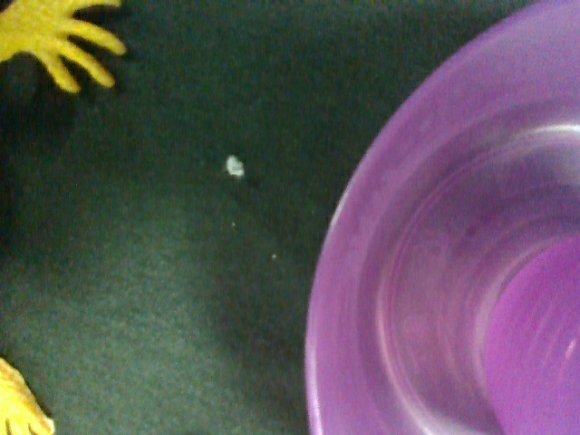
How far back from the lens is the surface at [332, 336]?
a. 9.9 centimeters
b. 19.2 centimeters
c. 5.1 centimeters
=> a.
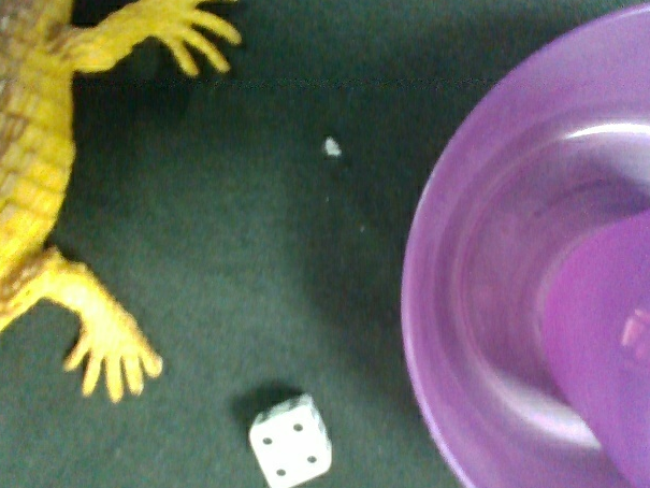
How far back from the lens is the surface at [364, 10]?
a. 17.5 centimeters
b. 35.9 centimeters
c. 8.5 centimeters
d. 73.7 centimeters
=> a.
